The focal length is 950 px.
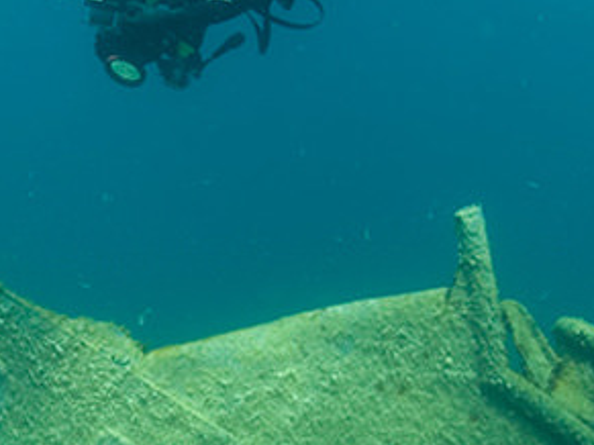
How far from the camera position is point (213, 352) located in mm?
2808

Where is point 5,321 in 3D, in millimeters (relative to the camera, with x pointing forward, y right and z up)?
(2725, -867, -295)

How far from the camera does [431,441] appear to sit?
9.17 ft

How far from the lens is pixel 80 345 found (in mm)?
2728

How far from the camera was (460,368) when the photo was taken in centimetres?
284

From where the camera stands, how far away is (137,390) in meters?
2.72

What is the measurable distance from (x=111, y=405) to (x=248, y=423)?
0.40 metres

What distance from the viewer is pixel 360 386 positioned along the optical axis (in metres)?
2.81

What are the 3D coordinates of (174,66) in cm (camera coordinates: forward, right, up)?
(457, -60, 76)

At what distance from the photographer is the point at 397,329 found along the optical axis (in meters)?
2.86

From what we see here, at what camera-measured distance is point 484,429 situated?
281cm

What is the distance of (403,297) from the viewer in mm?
2906

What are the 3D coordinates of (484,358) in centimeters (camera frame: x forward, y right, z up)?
(283, 51, -38)
